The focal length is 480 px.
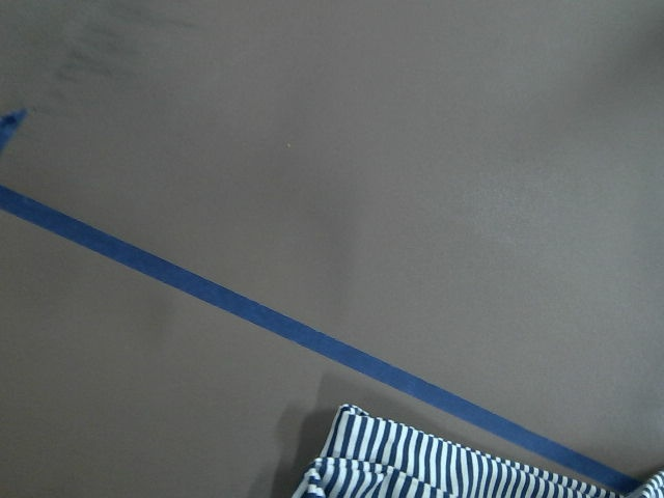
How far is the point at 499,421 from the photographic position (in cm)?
25.7

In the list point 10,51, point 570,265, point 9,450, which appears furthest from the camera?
point 570,265

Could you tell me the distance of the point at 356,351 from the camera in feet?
0.809

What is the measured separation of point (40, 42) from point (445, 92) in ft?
0.694

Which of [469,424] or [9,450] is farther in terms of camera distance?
[469,424]

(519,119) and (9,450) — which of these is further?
(519,119)

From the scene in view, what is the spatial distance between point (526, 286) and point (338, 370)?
4.56 inches

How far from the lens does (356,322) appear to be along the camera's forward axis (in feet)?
0.816

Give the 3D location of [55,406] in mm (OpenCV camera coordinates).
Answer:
(-124, 69, 216)

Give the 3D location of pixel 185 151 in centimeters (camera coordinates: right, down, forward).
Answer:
(-7.4, -5.0, 24.2)

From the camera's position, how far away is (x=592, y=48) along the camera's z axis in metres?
0.302

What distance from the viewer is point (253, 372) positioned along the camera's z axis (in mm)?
235

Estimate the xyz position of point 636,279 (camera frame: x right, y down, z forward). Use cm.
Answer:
(18.0, 1.6, 28.5)

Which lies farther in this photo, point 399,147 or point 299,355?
point 399,147

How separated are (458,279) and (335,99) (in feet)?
0.389

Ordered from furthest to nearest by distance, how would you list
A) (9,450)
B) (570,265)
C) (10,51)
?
(570,265) → (10,51) → (9,450)

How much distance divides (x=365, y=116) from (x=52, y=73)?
0.158 metres

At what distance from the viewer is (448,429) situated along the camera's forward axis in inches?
9.88

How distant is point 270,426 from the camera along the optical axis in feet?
0.766

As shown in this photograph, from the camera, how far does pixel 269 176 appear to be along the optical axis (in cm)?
24.9

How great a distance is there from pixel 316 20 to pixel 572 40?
0.161 meters

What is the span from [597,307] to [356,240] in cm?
14.7

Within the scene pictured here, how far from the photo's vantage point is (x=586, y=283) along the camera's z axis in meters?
0.278
